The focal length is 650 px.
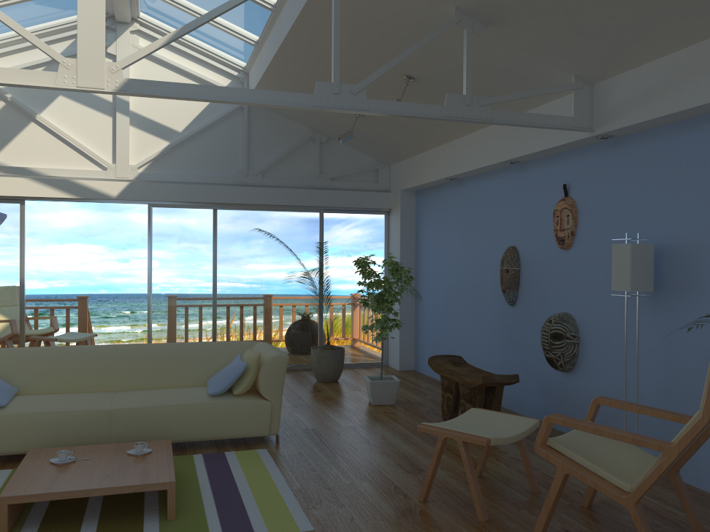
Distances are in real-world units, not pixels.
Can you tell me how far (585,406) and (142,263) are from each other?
426 inches

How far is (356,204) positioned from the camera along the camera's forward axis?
803 centimetres

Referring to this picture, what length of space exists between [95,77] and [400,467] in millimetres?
2946

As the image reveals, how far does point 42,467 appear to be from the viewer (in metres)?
3.46

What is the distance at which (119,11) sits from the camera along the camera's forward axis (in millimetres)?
6908

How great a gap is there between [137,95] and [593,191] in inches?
126

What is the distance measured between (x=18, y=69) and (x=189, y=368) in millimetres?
2547

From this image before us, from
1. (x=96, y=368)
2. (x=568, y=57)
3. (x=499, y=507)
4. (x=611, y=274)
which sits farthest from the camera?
(x=96, y=368)

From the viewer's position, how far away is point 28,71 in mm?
3399

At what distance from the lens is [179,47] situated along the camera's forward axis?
7427 mm

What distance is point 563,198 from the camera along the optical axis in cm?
503

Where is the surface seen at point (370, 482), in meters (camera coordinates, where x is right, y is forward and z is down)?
(0.09, 3.89, 1.30)

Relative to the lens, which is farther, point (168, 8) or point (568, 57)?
point (168, 8)

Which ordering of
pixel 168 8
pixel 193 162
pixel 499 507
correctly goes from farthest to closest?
pixel 193 162 → pixel 168 8 → pixel 499 507

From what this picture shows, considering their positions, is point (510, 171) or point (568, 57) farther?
point (510, 171)

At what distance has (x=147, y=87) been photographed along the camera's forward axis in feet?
11.7

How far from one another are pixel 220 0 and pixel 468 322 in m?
3.95

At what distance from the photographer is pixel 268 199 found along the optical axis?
25.3ft

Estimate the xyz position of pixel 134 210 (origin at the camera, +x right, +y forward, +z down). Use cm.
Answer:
(-463, 1357, -116)

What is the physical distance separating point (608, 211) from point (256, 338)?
4.51 metres

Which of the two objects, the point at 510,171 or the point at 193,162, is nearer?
the point at 510,171

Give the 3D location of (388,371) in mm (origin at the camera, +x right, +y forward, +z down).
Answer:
(404, 7867, 1278)

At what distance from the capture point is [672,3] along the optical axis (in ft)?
11.0
